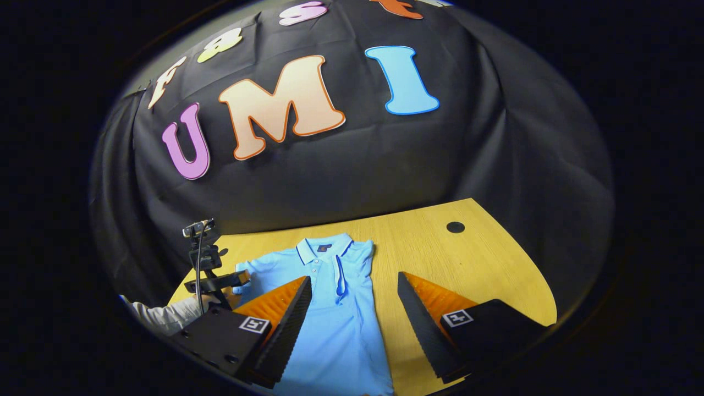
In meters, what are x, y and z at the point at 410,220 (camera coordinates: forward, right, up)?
(0.531, 0.182, -0.063)

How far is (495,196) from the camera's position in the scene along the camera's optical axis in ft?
1.865

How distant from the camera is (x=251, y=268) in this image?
44.8 cm

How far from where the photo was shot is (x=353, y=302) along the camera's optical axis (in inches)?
11.87

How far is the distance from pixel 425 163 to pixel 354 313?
499 millimetres

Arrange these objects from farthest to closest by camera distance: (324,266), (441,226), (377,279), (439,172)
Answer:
(439,172) → (441,226) → (324,266) → (377,279)

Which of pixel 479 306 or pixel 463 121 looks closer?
pixel 479 306

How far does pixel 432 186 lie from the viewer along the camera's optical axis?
21.47 inches

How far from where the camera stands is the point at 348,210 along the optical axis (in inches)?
22.90

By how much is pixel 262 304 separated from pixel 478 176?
73.1 cm

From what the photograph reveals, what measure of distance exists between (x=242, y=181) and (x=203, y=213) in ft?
0.880

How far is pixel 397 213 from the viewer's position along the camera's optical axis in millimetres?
582

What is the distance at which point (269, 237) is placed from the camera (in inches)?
23.49

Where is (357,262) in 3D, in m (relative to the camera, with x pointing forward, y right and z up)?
(0.403, 0.012, -0.165)

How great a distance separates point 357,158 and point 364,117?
0.454 ft

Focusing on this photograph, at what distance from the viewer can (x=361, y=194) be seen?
55.2 centimetres

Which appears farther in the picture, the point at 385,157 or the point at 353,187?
the point at 353,187

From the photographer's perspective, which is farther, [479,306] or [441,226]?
[441,226]

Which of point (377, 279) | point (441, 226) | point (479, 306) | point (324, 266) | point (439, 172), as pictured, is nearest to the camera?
point (479, 306)

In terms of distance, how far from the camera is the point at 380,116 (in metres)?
0.433

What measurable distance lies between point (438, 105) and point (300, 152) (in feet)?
1.474

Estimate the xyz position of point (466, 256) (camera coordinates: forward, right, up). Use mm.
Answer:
(340, 275, -146)

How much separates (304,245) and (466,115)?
706mm
